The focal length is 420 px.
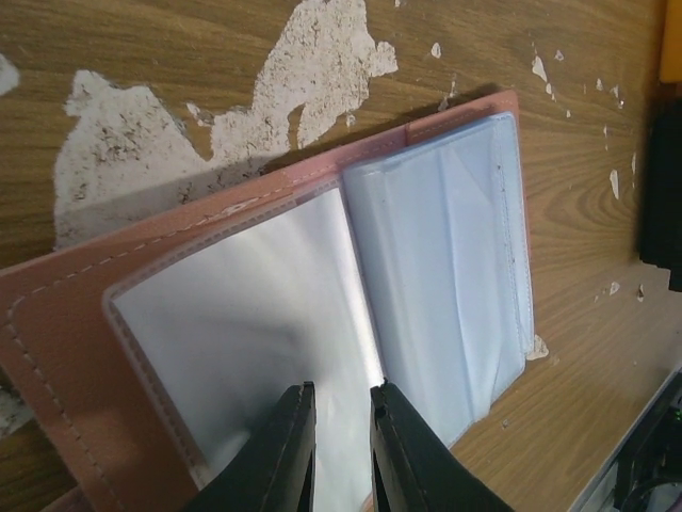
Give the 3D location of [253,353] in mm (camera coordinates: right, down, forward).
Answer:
(-18, 20, 89)

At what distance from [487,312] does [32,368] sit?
0.123 m

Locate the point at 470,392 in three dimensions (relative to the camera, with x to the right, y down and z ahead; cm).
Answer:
(4.4, 4.4, 13.9)

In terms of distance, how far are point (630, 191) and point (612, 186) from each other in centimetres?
3.5

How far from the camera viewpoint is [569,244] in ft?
0.693

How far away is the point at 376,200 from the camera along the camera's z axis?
0.102 meters

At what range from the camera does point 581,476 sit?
0.914ft

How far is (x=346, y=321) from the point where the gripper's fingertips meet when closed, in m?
0.022

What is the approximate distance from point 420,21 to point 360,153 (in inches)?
1.85

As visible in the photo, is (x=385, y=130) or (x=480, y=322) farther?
(x=480, y=322)

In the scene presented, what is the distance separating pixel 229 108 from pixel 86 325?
0.162 feet

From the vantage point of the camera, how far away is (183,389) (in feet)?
0.262

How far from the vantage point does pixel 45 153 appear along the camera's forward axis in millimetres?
67

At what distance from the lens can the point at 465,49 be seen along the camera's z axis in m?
0.134

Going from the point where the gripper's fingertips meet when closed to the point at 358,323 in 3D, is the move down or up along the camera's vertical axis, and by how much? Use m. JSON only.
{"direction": "up", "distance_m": 0.018}

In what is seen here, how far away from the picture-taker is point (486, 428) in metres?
0.179

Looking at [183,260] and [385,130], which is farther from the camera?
[385,130]

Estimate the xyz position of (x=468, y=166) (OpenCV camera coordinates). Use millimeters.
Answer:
(37, -27, 121)

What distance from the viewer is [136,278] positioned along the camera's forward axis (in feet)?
0.237

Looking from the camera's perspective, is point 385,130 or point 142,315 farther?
point 385,130

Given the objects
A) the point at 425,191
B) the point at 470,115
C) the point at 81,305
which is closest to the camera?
the point at 81,305

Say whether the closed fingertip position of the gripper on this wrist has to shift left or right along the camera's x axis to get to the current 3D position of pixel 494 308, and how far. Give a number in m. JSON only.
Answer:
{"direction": "right", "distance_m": 0.052}

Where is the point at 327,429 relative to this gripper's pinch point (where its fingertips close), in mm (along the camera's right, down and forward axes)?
(-4, 9, 12)

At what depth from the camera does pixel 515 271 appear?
0.148m

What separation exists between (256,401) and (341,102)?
7.4cm

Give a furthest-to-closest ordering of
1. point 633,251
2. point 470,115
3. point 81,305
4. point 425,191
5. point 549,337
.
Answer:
1. point 633,251
2. point 549,337
3. point 470,115
4. point 425,191
5. point 81,305

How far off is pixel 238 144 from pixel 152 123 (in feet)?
0.057
